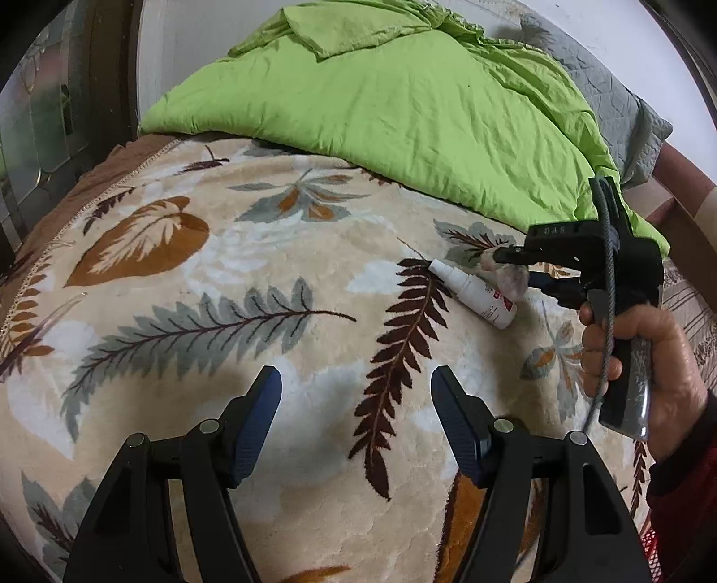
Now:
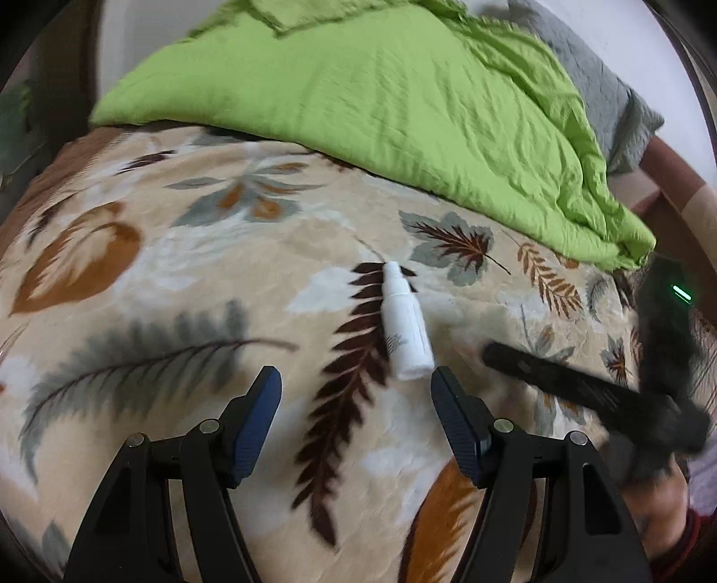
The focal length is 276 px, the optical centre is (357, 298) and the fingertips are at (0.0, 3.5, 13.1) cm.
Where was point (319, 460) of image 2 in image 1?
[374, 415]
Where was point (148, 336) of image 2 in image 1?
[220, 306]
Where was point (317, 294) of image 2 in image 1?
[370, 280]
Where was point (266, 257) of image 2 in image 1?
[326, 247]
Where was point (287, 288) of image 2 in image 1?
[346, 273]
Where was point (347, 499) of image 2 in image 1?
[398, 451]
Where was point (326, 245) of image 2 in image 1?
[376, 242]
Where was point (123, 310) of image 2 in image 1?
[194, 285]
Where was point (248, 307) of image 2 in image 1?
[312, 286]
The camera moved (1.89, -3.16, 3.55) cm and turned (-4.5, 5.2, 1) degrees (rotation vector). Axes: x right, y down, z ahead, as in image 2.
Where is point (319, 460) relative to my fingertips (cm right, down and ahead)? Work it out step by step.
Same point in image 1: (374, 415)
Lens distortion: too large to triangulate
Estimated depth ~ 13.8 cm
Right of the camera ~ -2.2 cm
Down from the camera ~ 9.3 cm
Offset = (right, down, depth) - fingertips = (-2.2, 9.3, 13.8) - (0.0, 3.5, 13.1) = (-2.2, 5.8, 0.7) cm
Would the fingertips close on that exact spot? no
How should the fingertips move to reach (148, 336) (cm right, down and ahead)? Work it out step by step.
Same point in image 1: (220, 306)
Lens distortion: too large to triangulate
Estimated depth ~ 14.5 cm
Right of the camera ~ -14.0 cm
Down from the camera ~ 2.5 cm
Offset = (right, down, depth) - fingertips = (-14.0, 2.5, 14.5) - (0.0, 3.5, 13.1) = (-14.0, -1.0, 1.4) cm
Would the fingertips close on that exact spot? no
